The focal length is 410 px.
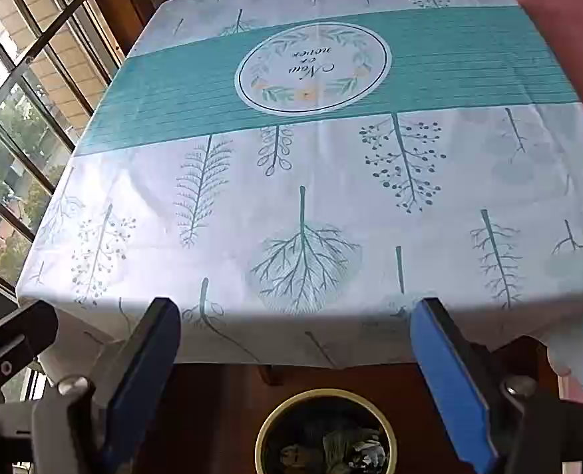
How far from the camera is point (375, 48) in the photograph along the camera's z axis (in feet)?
1.57

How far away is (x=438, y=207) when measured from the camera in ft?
1.12

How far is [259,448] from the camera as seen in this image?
0.64m

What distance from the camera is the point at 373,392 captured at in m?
0.89

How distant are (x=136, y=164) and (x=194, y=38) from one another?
27.0 centimetres

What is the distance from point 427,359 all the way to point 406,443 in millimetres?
853

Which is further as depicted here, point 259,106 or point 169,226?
point 259,106

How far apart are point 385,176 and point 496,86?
0.19m

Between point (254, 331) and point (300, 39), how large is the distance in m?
0.40

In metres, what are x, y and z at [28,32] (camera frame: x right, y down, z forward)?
(-0.552, -0.407, 0.637)

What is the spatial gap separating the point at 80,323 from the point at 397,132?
0.45 meters

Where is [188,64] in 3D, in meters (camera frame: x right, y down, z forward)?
(-0.154, -0.252, 0.552)

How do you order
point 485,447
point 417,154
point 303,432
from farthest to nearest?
point 303,432, point 417,154, point 485,447

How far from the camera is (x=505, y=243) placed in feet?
1.01

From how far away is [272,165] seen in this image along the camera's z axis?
1.347ft

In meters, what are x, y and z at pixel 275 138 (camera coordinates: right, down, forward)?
(-0.018, -0.106, 0.430)

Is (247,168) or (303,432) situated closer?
(247,168)

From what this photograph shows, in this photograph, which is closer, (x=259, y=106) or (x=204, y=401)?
(x=259, y=106)

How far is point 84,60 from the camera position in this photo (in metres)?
0.83

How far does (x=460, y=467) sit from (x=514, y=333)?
0.62m

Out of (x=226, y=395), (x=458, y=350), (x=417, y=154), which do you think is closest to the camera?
(x=458, y=350)

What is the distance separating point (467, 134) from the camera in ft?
1.23

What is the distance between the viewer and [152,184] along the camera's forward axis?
43.7 cm
